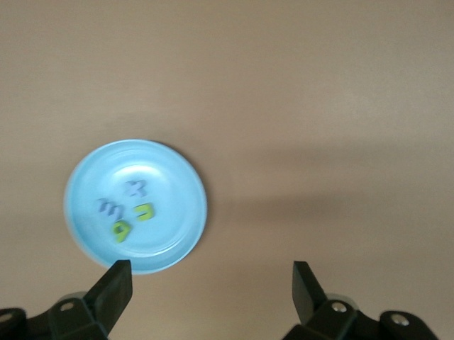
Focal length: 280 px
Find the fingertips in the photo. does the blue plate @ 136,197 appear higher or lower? In the photo, the blue plate @ 136,197 appears higher than the fingertips.
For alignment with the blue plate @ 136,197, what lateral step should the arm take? Just about 0.129 m left.
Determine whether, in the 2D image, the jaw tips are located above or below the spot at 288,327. In the 2D image, the jaw tips are above the spot at 288,327.
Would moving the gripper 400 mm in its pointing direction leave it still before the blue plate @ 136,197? no
